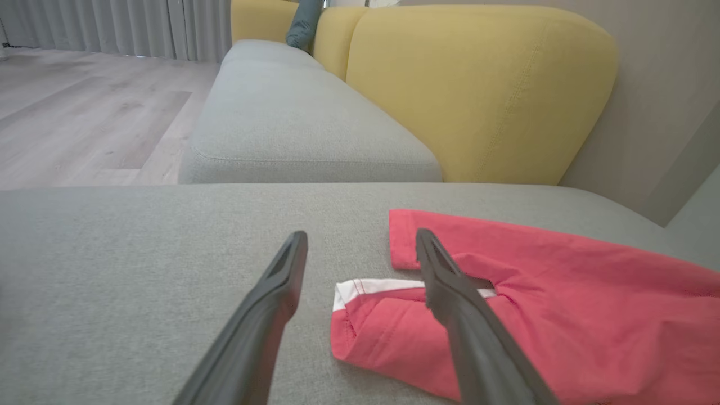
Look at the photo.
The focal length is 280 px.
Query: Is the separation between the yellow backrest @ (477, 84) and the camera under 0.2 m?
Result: No.
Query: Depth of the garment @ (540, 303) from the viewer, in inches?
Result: Roughly 7.8 in from the viewpoint.
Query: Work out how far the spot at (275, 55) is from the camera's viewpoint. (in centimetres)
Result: Approximately 149.4 cm.
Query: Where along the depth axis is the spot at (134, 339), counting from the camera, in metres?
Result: Around 0.163 m.
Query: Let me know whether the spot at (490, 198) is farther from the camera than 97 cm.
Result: No.
